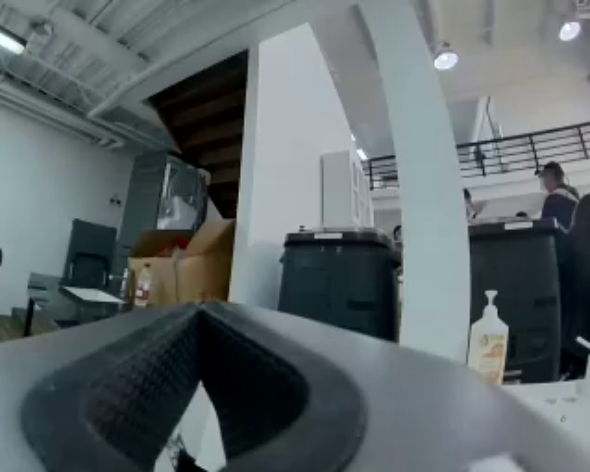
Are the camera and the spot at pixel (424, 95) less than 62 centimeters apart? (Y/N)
N

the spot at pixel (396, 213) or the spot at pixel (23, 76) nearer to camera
the spot at pixel (23, 76)

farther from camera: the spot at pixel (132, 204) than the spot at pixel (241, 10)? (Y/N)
Y

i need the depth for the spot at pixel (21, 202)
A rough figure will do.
218 centimeters

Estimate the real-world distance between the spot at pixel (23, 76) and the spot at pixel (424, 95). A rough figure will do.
387 centimeters

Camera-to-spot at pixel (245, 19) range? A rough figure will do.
147 centimeters

